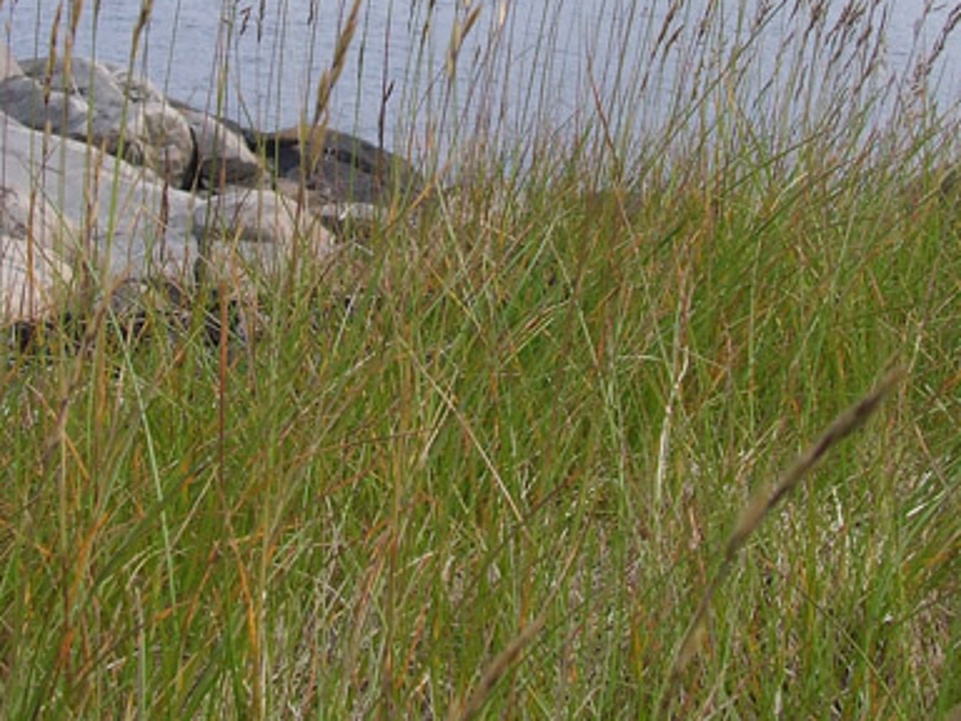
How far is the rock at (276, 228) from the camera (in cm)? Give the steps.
Opposite edges: (204, 205), (332, 238)
Physical span: about 22.3 cm
Apparent span = sqrt((332 - 204)^2 + (238 - 205)^2) = 132 px
Focal length: about 1410 px
Distance = focal length * physical span / apparent span = 1410 * 22.3 / 132 = 238.2 cm
